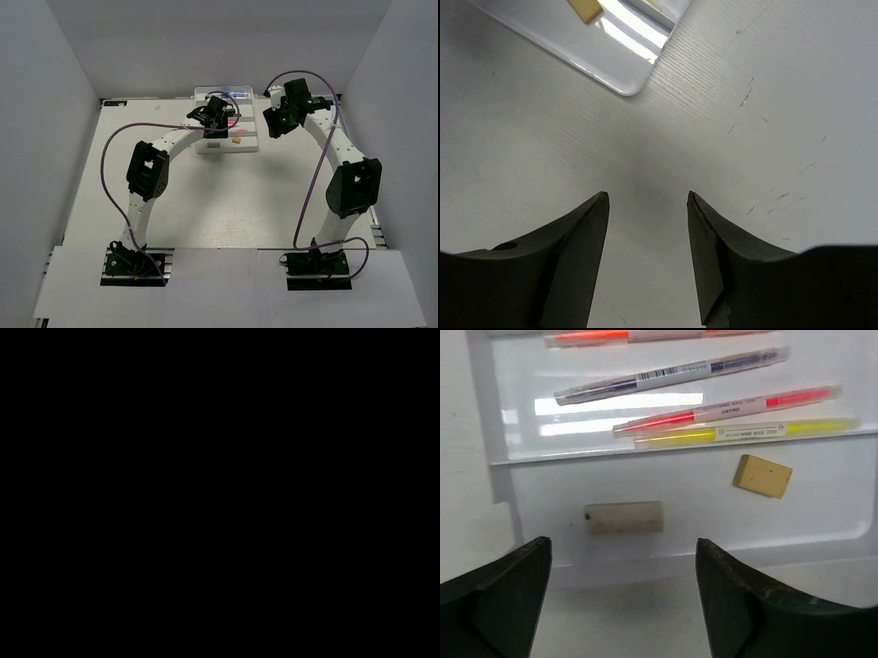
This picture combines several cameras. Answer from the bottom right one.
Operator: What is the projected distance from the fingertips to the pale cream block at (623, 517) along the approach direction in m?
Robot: 0.055
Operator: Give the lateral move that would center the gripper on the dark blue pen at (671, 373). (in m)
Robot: right by 0.029
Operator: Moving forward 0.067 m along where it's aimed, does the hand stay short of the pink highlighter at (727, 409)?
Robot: yes
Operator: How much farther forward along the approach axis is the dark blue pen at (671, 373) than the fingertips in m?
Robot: 0.116
